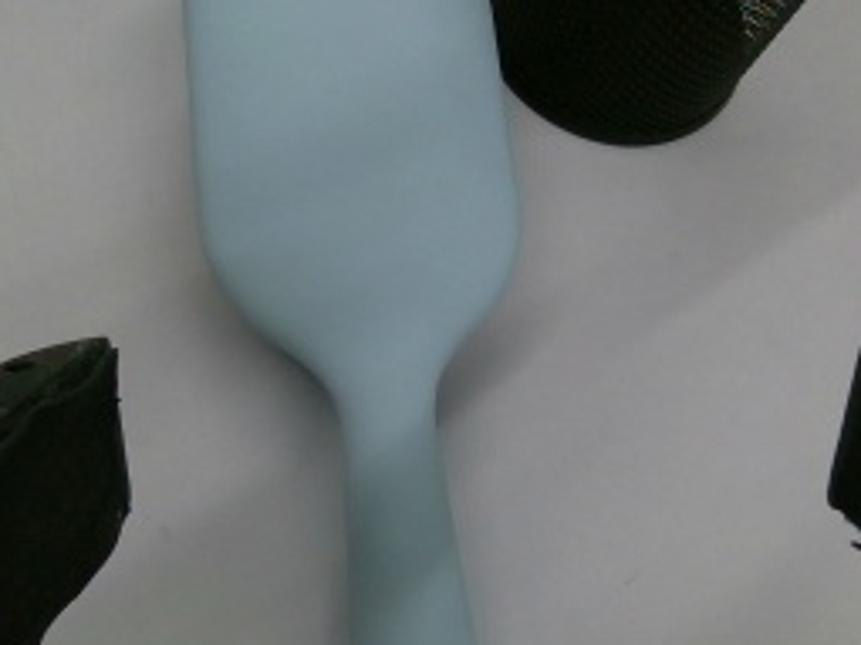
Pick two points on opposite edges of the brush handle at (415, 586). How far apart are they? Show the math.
Real size ≈ 2.2 cm
Endpoints: (351, 591), (462, 583)
Size in pixels = √((462 - 351)² + (591 - 583)²) = 111 px
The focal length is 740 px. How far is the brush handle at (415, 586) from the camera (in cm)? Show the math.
Distance from the camera = focal length × real size / size in pixels = 740 × 2.2 / 111 = 14.7 cm
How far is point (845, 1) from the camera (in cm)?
24.5
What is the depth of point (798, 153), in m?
0.224
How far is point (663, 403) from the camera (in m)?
0.196
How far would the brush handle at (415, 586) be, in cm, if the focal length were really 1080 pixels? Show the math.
Distance from the camera = focal length × real size / size in pixels = 1080 × 2.2 / 111 = 21.4 cm
